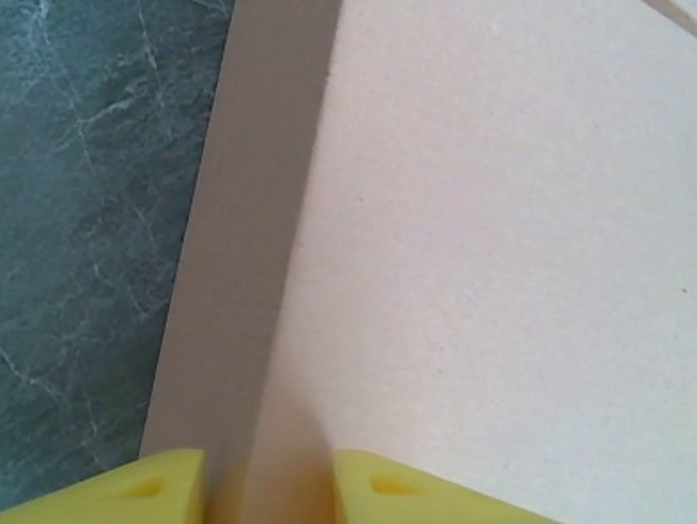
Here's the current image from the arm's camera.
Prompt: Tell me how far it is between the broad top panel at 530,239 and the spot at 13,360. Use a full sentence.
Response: The real-world distance between the broad top panel at 530,239 and the spot at 13,360 is approximately 0.084 meters.

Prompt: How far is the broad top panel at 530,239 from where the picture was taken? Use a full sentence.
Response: The broad top panel at 530,239 has a depth from the camera of 0.118 meters.

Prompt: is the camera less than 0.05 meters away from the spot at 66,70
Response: No.

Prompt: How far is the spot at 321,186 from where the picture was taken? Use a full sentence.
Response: From where the picture was taken, the spot at 321,186 is about 0.093 meters away.

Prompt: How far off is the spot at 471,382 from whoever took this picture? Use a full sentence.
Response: From the lens, the spot at 471,382 is about 0.111 meters away.

